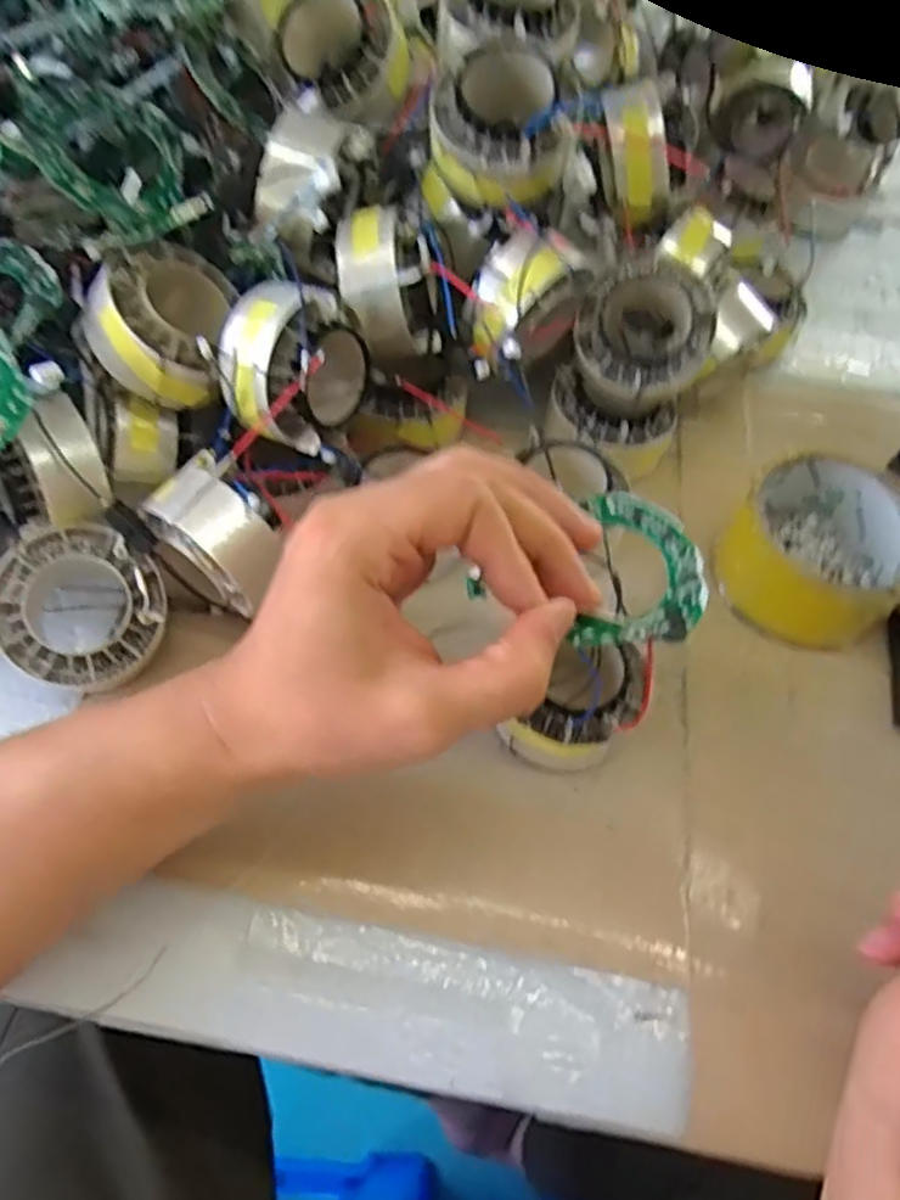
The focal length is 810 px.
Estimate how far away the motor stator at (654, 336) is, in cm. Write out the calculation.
Opposite edges: (643, 256), (643, 415)
True size: about 7.9 cm
Size in pixels = 415 - 256 = 159 px
Distance from the camera = focal length * true size / size in pixels = 810 * 7.9 / 159 = 40.2 cm
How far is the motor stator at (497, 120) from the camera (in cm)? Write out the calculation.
Opposite edges: (500, 38), (500, 210)
True size: about 7.8 cm
Size in pixels = 210 - 38 = 172 px
Distance from the camera = focal length * true size / size in pixels = 810 * 7.8 / 172 = 36.7 cm
